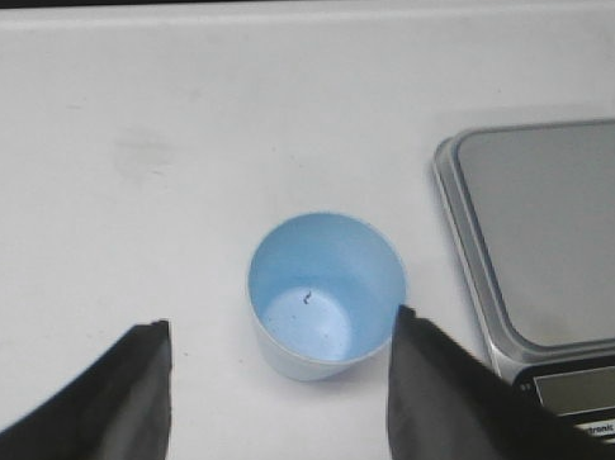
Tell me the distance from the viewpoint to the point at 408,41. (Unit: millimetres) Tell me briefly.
Approximately 473 millimetres.
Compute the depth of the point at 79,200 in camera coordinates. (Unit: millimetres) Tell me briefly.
The point at 79,200 sits about 379 millimetres away.
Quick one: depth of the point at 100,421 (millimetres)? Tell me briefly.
Somewhere near 83 millimetres.
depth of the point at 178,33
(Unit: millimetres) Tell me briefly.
Approximately 448 millimetres.
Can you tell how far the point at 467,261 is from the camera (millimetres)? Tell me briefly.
374 millimetres.
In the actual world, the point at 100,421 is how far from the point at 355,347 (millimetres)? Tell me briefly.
Approximately 277 millimetres.
